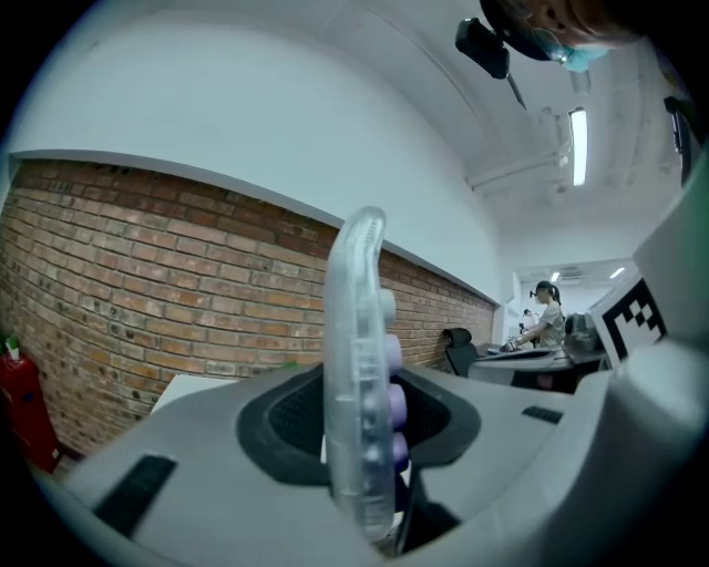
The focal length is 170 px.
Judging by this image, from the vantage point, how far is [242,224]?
53.2 centimetres

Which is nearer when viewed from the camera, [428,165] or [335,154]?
[335,154]

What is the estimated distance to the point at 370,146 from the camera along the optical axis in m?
0.73

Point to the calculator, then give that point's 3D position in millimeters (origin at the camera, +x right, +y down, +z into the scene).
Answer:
(360,378), at (3, 47, 75)

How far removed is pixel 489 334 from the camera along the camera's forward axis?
228.8 centimetres

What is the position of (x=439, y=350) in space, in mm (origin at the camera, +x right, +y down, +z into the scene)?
(700, 559, 1240)

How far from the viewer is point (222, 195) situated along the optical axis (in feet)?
1.59

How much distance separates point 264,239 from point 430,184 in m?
1.16

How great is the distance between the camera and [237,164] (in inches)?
15.70

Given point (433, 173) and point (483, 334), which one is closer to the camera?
point (433, 173)

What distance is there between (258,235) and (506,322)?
3.72 metres

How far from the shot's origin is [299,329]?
64.0 cm

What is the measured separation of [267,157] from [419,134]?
1.33 metres

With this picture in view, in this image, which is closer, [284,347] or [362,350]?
[362,350]

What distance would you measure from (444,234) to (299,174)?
40.82 inches

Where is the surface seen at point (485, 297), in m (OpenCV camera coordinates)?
(1.697, 0.187, 1.834)

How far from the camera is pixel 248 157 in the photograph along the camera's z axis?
1.368 ft

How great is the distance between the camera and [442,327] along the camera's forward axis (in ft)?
4.20
